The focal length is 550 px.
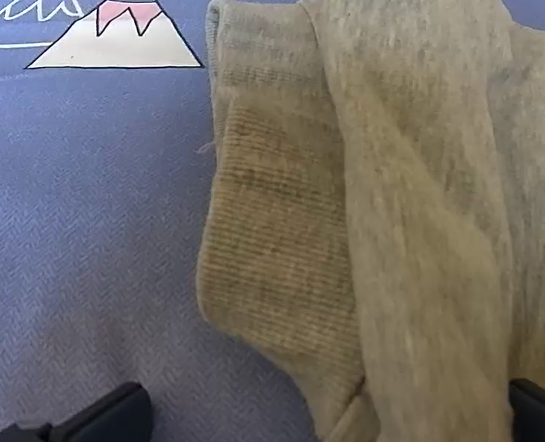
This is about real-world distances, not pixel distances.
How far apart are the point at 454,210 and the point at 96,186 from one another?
0.13 m

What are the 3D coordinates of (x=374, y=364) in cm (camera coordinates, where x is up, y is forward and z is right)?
(-3.1, 11.5, 2.2)

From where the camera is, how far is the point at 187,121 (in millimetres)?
221

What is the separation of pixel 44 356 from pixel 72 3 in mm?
215

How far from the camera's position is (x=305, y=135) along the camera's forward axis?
0.14m

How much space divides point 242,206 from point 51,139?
11.2 centimetres

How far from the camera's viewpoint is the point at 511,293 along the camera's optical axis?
12.4cm

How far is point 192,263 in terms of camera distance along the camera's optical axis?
0.577 ft

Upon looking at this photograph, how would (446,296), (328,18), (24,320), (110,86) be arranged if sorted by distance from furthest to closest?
(110,86)
(24,320)
(328,18)
(446,296)

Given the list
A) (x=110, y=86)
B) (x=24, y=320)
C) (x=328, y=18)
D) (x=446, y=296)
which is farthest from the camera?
(x=110, y=86)

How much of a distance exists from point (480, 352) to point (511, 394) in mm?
15

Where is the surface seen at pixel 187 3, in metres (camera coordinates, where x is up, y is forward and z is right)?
(0.119, 0.282, -0.048)

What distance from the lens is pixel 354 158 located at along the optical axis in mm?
126

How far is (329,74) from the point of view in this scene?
133 millimetres

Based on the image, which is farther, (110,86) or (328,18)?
(110,86)

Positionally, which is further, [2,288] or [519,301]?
[2,288]

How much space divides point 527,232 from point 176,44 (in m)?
0.19

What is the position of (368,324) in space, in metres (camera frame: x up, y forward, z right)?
(-0.023, 0.117, 0.021)

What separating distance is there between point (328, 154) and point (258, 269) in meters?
0.04

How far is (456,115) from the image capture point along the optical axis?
0.13 metres

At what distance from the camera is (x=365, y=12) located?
13.2 cm

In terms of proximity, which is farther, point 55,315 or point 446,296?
point 55,315

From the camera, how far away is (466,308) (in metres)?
0.12
